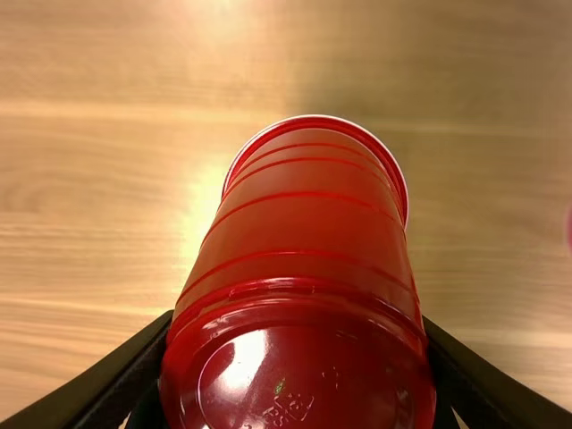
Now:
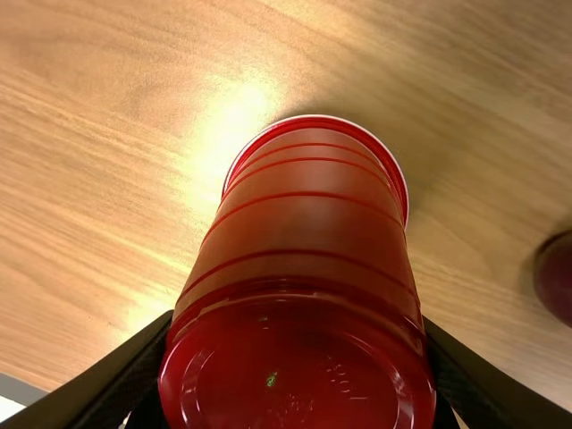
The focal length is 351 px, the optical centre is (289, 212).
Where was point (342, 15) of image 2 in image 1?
[97, 106]
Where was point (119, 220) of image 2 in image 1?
[25, 286]
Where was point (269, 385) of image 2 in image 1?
moved
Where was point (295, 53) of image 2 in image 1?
[82, 136]
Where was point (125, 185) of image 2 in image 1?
[20, 259]
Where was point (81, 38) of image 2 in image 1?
out of view
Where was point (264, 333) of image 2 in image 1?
moved
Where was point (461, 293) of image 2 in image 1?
hidden
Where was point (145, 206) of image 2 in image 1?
[38, 269]
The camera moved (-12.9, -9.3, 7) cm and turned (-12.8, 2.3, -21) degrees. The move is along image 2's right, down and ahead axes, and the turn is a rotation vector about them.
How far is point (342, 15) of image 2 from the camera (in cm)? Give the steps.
In image 1: (97, 106)
Lens distortion: small
Corrected for the turn = (97, 106) rotated by (12.8, -2.3, 21) degrees = (127, -67)
Parallax in x = 127 - 342 = -215 px
Pixels from centre = 127 - 289 = -162 px
Depth = (focal length * move right - pixels from centre * move ahead) / parallax = (351 * (-12.9) - (-162) * 7) / (-215) = (-4527.9 - (-1134)) / (-215) = -3393.9 / (-215) = 15.8 cm
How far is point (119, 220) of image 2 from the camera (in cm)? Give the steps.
In image 1: (25, 286)
Lens distortion: small
Corrected for the turn = (25, 286) rotated by (12.8, -2.3, 21) degrees = (5, 104)
Parallax in y = 104 - 220 = -116 px
Pixels from centre = 104 - 212 = -108 px
Depth = (focal length * move down - pixels from centre * move ahead) / parallax = (351 * (-9.3) - (-108) * 7) / (-116) = (-3264.3 - (-756)) / (-116) = -2508.3 / (-116) = 21.6 cm
